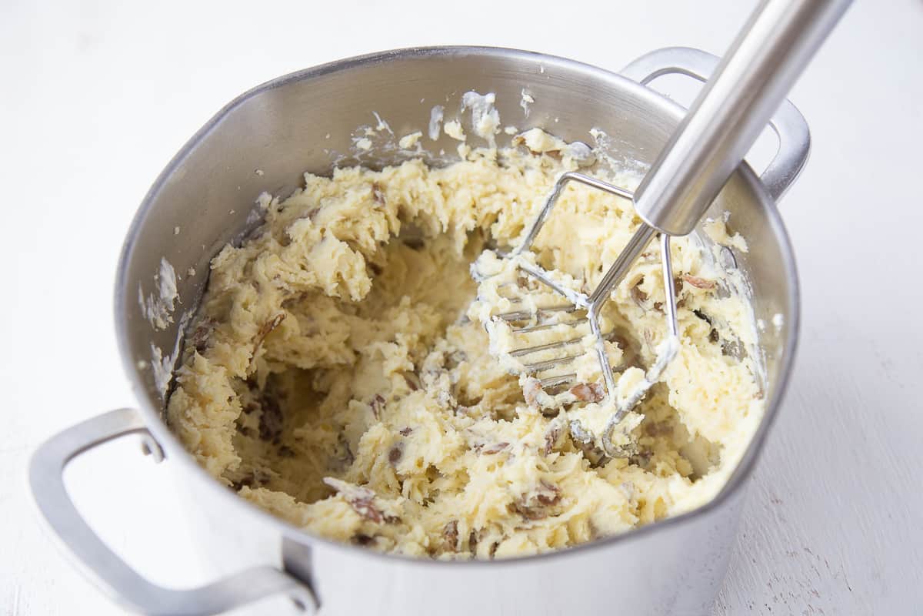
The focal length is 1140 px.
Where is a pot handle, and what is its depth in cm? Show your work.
Location: (779, 121)
Opposite edges: (654, 51), (804, 162)
Size in the image = sqrt((804 - 654)^2 + (162 - 51)^2) = 187 px
Real size ≈ 7.0 cm
Depth = focal length * real size / size in the image = 1140 * 7.0 / 187 = 42.7 cm
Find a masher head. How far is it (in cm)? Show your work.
Location: (568, 321)
Opposite edges: (530, 227), (618, 454)
Size in the image = sqrt((618 - 530)^2 + (454 - 227)^2) = 243 px
Real size ≈ 9.9 cm
Depth = focal length * real size / size in the image = 1140 * 9.9 / 243 = 46.4 cm
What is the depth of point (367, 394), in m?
0.48
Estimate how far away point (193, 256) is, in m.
0.45
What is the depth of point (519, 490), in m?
0.41
